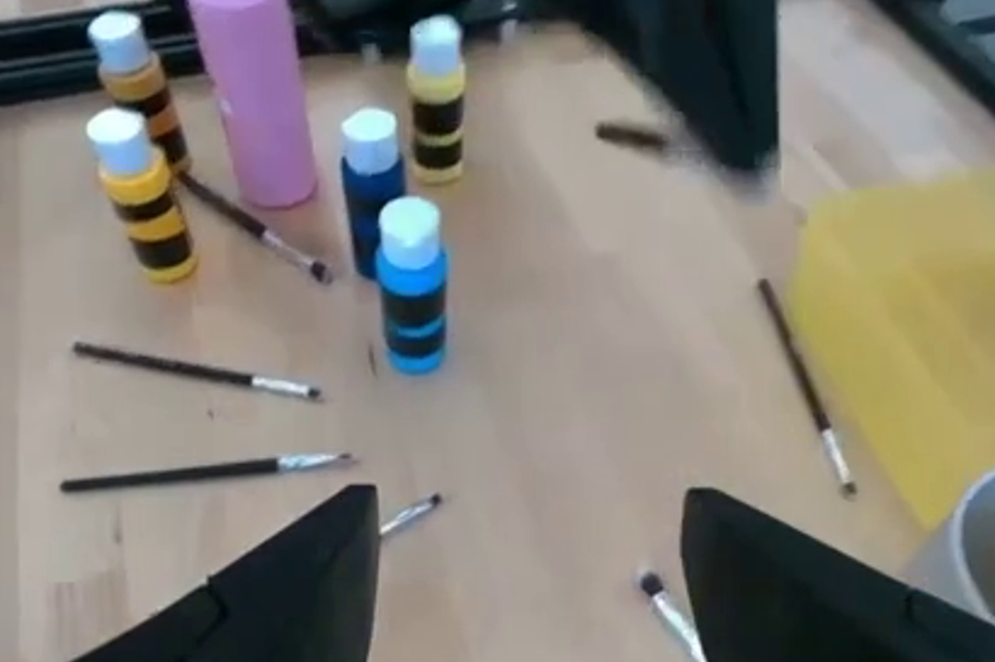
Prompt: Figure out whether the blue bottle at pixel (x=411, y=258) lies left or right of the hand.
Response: Left

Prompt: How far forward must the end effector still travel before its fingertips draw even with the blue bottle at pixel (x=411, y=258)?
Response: About 26.2 cm

